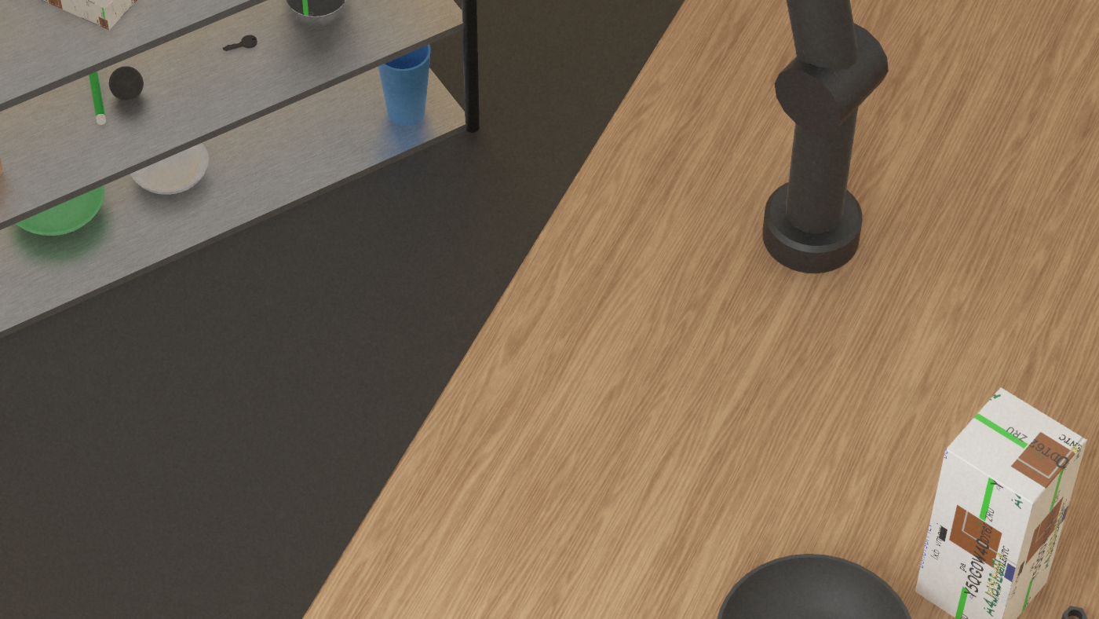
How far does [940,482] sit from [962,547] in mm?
64

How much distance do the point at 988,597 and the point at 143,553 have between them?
1251 mm

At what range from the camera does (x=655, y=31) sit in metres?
3.441

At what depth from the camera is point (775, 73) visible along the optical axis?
2.353 metres

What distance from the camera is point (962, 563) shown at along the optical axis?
195.5cm

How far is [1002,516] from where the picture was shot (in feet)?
6.176

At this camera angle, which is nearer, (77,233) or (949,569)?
(949,569)

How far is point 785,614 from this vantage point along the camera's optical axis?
2.003 meters

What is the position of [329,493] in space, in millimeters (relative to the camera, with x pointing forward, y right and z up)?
(2997, -247, -206)

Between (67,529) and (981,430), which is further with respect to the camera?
(67,529)

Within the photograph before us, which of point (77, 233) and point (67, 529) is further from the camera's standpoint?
point (77, 233)

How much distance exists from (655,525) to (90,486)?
111.4 cm

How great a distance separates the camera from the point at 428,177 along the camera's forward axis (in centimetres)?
328.6

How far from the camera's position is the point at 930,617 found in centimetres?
201.1

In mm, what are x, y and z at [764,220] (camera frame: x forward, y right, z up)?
(2213, 178, 74)

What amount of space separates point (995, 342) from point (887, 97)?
0.911ft

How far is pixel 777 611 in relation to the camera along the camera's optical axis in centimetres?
200.2
